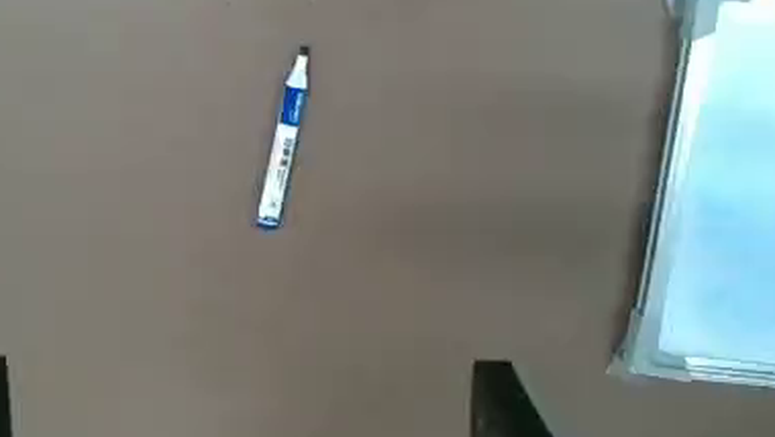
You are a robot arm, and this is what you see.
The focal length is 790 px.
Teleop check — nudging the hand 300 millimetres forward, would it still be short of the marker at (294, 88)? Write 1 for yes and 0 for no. 1
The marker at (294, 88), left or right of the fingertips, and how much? Close to 7 millimetres right.
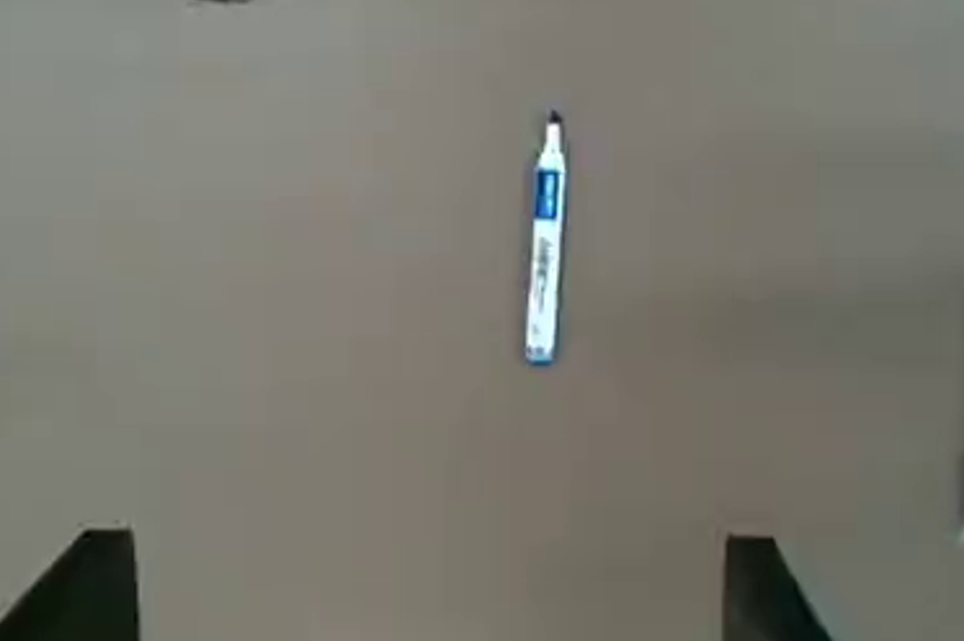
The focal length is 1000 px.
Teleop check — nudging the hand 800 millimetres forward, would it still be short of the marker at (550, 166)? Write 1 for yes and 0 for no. 0
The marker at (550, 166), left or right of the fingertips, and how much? Close to 35 millimetres right.
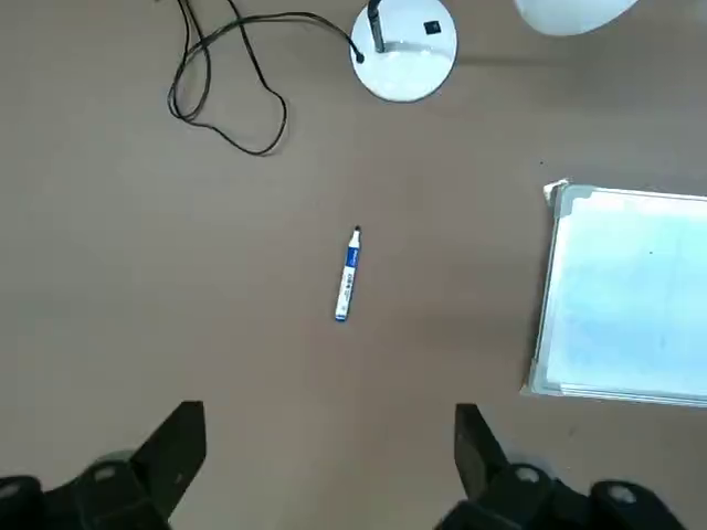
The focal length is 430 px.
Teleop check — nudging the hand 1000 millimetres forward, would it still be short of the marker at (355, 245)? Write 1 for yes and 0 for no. 0
